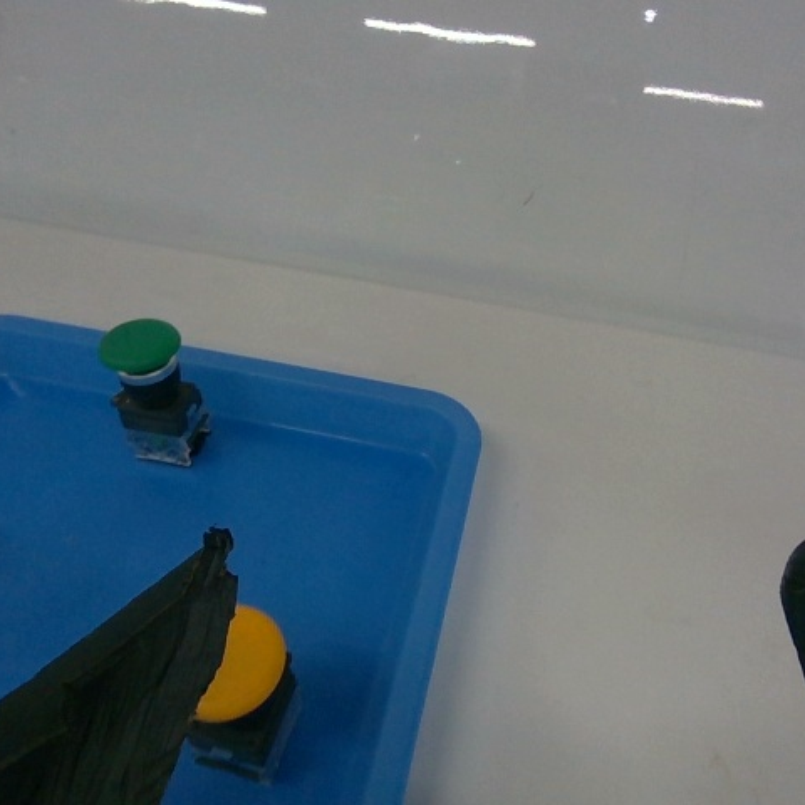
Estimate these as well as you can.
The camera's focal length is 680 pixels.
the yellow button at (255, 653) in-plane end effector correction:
0.071 m to the left / 0.103 m down
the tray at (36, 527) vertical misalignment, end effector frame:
0.141 m down
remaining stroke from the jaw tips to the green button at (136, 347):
0.212 m
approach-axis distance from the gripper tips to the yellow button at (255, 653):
0.073 m
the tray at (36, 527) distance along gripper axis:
0.180 m
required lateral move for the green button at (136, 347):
Left
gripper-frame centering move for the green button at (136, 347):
0.157 m to the left / 0.059 m down
